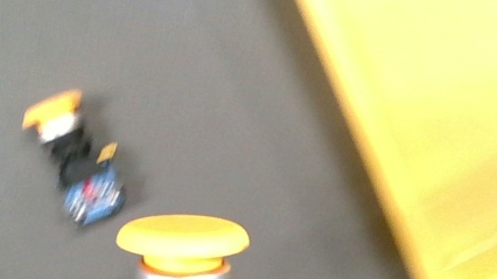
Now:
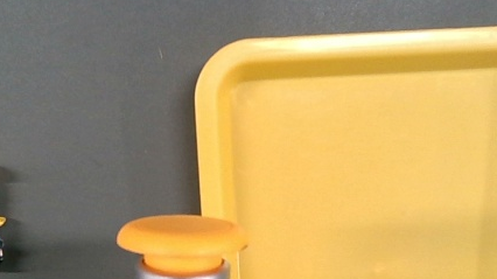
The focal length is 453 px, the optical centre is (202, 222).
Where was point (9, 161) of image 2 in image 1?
[103, 83]
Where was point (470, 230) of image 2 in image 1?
out of view
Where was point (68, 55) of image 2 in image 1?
out of view
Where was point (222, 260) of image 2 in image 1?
moved
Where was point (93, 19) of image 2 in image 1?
out of view
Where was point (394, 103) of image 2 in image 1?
out of view
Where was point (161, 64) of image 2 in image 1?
out of view
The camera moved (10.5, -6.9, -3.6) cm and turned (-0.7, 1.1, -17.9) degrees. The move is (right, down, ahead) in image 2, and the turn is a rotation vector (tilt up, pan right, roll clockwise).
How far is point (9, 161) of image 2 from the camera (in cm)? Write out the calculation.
Same point in image 1: (103, 83)
Lens distortion: small
Corrected for the turn = (103, 83) rotated by (0.7, -1.1, 17.9) degrees = (142, 51)
Parallax in x = 142 - 9 = 133 px
Pixels from centre = 142 - 202 = -60 px
Depth = (focal length · move right - pixels from centre · move ahead) / parallax = (453 · 10.5 - (-60) · (-3.6)) / 133 = (4756.5 - 216) / 133 = 4540.5 / 133 = 34.1 cm
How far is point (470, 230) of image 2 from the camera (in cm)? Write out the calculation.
Same point in image 1: out of view, so can't triangulate
Depth by eye ≈ 35.6 cm
